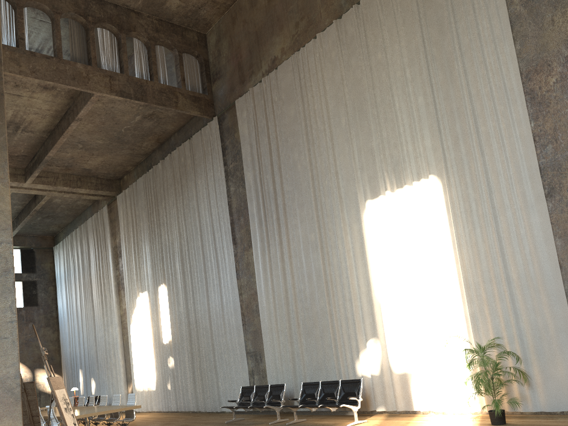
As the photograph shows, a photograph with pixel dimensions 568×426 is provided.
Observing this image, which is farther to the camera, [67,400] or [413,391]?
[413,391]

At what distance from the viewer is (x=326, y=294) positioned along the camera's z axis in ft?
39.2

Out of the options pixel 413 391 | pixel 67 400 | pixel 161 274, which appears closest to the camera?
pixel 67 400

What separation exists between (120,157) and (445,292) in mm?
13968

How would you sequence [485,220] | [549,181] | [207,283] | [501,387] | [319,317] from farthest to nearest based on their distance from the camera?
[207,283] > [319,317] > [485,220] > [549,181] > [501,387]

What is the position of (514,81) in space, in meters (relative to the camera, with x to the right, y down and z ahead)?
(3.79, -2.13, 9.11)

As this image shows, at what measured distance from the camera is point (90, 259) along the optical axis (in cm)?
2381

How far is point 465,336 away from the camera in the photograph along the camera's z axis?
30.4 feet

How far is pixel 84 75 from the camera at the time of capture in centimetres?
1417

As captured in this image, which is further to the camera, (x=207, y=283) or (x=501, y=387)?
(x=207, y=283)

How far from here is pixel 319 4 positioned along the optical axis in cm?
1325

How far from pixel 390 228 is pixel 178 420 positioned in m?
8.57

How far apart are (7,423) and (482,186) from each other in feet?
26.1

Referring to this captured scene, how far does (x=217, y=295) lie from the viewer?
610 inches

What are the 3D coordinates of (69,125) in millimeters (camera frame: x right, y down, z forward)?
(-6285, -2513, 15917)

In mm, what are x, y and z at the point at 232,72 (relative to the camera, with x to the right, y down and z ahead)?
(-1493, -4022, 15981)

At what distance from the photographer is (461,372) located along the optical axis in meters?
9.27

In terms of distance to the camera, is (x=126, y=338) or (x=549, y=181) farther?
(x=126, y=338)

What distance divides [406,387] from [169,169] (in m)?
11.4

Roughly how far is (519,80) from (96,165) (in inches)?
615

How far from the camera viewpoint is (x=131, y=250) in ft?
67.0

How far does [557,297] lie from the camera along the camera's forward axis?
8158 millimetres

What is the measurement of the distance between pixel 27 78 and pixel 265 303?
26.1 ft
